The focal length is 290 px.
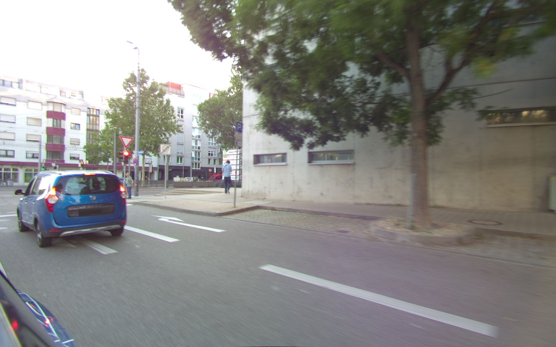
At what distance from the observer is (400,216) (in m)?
8.42

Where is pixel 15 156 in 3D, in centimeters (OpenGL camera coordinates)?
(-4234, 258, -4743)

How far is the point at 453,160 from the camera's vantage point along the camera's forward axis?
9.95m

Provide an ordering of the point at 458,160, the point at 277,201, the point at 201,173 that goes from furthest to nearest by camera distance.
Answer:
the point at 201,173
the point at 277,201
the point at 458,160

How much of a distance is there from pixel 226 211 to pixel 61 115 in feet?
181

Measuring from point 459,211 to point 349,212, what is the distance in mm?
3513

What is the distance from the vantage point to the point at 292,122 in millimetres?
10709

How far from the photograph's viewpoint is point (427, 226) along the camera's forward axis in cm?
672

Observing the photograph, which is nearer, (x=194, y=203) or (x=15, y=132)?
(x=194, y=203)

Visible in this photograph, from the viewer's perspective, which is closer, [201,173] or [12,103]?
[12,103]

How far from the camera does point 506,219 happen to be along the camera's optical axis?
776 cm

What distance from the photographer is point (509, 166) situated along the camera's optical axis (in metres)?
9.28

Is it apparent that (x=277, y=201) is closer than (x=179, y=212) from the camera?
No

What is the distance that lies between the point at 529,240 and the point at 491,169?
12.7ft

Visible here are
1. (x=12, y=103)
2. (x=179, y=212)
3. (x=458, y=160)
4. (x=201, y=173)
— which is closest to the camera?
(x=458, y=160)

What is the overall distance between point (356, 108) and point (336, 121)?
69 centimetres

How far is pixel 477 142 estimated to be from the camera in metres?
9.64

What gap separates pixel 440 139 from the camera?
702cm

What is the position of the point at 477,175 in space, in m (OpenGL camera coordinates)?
(6.79, -0.11, -9.64)

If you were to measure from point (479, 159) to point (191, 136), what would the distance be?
225 ft

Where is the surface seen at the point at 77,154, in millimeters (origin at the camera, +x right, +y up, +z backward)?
(-36552, 3215, -53858)

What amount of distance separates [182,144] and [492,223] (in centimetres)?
6900

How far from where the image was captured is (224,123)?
49.0m
